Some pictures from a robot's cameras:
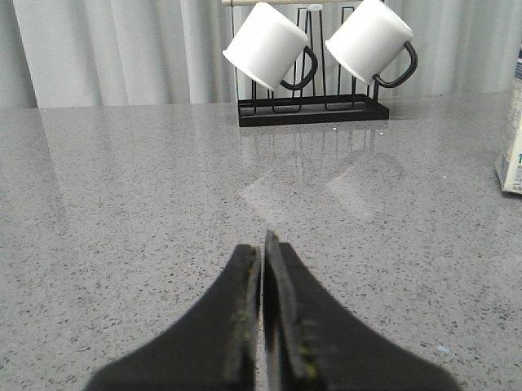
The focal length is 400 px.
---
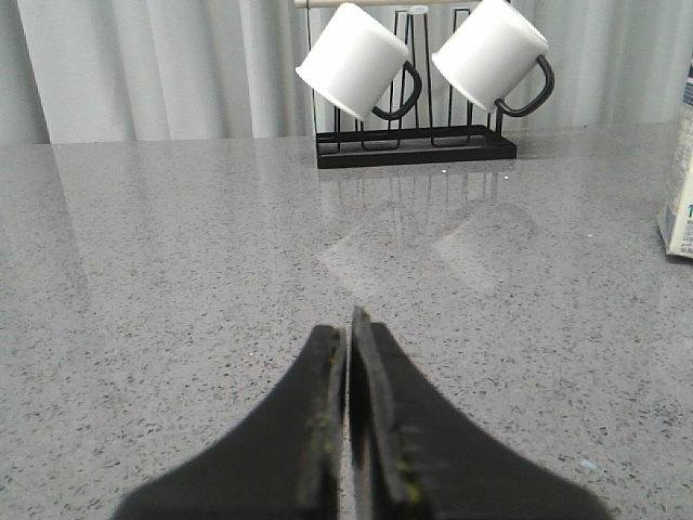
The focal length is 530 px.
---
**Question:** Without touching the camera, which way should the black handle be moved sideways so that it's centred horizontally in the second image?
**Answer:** left

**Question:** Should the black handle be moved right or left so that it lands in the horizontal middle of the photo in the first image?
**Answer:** left

